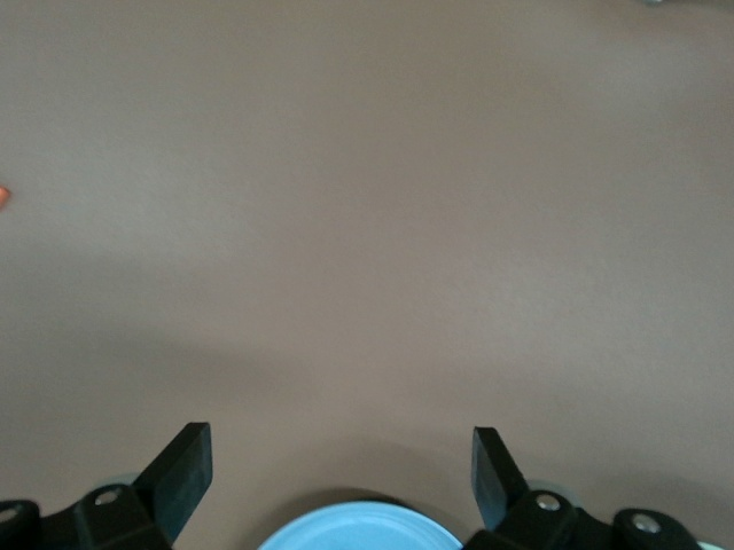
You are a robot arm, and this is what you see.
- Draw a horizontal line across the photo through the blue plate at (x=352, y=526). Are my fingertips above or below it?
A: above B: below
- A
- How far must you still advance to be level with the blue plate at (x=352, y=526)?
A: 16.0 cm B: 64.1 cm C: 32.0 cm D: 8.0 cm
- A
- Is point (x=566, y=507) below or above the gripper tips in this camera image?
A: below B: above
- A
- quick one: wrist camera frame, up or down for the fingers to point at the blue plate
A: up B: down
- B
